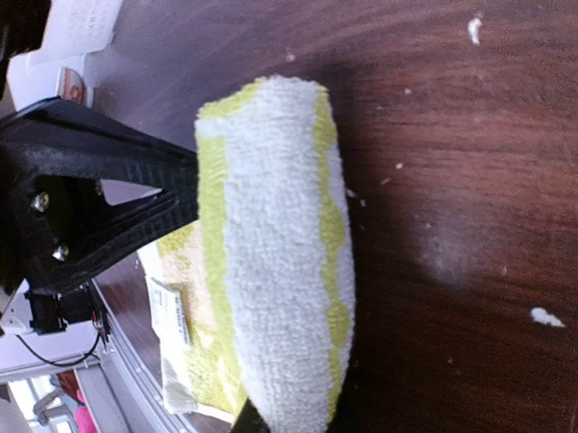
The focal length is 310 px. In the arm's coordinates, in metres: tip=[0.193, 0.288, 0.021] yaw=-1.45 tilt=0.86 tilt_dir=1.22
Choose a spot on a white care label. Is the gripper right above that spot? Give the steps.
White care label: pixel (167, 316)
Going straight down, the gripper lands at: (317, 367)
Gap right in the picture: about -0.074 m
Gap up in the picture: about 0.004 m
Picture right, in the arm's axes = (cos(yaw), sin(yaw)) = (cos(-1.45), sin(-1.45)) = (0.121, -0.993)
Picture up, in the arm's axes = (-sin(yaw), cos(yaw)) = (0.993, 0.121)
Move = gap right * picture right + gap up * picture up = -0.074 * (0.121, -0.993) + 0.004 * (0.993, 0.121) = (-0.005, 0.074) m
Goal = tip + move = (0.193, 0.288) + (-0.005, 0.074) = (0.188, 0.362) m
Distance to move = sqrt((-0.005)^2 + 0.074^2) = 0.074 m
Lined up (within 0.02 m)? 0.074 >= 0.02, so no
